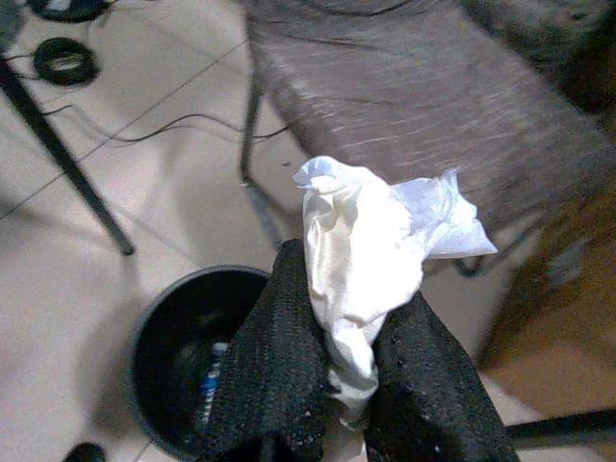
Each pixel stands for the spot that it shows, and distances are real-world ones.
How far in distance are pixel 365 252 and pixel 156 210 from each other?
85.5 centimetres

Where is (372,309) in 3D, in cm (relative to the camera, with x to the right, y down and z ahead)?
(1.0, 1.3, 6.2)

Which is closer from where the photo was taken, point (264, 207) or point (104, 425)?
point (104, 425)

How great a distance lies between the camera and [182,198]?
86.5 cm

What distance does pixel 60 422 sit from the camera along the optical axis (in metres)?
0.65

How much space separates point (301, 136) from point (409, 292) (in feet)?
1.51

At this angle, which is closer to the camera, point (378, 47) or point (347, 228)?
point (347, 228)

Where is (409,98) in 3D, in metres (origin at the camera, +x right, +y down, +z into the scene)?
(0.137, -0.174, 0.523)

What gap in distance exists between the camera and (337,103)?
1.641 feet

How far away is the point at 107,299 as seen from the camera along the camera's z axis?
74.8cm

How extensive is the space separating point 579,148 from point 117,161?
2.898ft

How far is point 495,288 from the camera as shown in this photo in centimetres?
84.6

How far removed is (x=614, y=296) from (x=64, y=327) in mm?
877

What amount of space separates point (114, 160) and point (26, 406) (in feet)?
1.69

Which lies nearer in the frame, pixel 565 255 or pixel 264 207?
pixel 565 255

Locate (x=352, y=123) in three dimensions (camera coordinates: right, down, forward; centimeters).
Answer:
(5.6, -12.9, 48.1)

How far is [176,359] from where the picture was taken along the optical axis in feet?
2.10

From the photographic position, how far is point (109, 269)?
0.78 m

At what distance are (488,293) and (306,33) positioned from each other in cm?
63.8

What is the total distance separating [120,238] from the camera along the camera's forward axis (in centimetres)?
75.1

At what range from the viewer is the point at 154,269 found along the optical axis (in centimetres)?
78.6

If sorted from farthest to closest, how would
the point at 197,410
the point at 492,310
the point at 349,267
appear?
the point at 492,310
the point at 197,410
the point at 349,267

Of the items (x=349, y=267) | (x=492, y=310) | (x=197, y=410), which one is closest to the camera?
(x=349, y=267)
